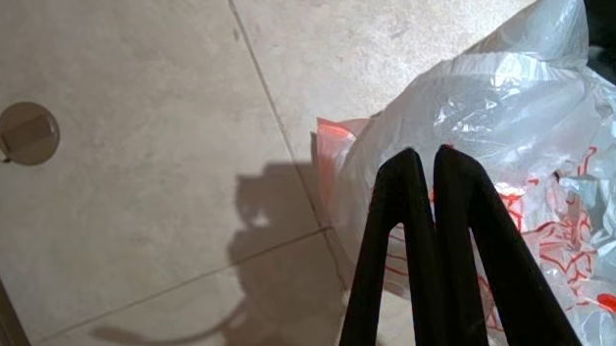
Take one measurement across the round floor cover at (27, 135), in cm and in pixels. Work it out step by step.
True span ~ 5.8 cm
Opposite edges: (27, 102), (27, 166)
Span in the image = 166 - 102 = 64 px
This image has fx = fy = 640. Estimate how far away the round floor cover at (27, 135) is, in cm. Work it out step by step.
Depth = focal length * true span / span in the image = 640 * 5.8 / 64 = 58.0 cm
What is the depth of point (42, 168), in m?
0.59
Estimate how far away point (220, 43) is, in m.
0.57
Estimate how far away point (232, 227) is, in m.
0.60
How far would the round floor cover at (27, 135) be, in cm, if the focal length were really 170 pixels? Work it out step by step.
Depth = focal length * true span / span in the image = 170 * 5.8 / 64 = 15.4 cm
